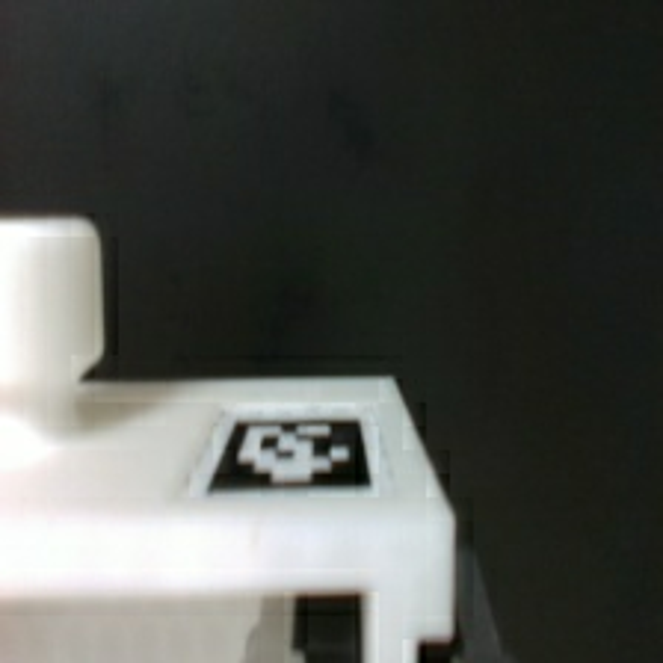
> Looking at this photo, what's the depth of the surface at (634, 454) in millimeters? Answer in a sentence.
Measured from the camera, the surface at (634, 454) is 153 mm away.
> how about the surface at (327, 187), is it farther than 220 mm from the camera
no
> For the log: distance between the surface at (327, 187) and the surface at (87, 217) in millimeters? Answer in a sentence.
From the surface at (327, 187) to the surface at (87, 217) it is 65 mm.
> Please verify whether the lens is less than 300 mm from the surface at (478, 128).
yes
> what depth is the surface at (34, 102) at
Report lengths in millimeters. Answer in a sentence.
The range from the camera to the surface at (34, 102) is 121 mm.
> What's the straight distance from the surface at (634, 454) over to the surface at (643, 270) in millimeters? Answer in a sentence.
The distance from the surface at (634, 454) to the surface at (643, 270) is 35 mm.
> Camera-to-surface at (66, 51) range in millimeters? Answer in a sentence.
Relative to the camera, the surface at (66, 51) sits at a depth of 120 mm.
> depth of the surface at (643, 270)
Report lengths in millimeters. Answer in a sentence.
In this image, the depth of the surface at (643, 270) is roughly 144 mm.
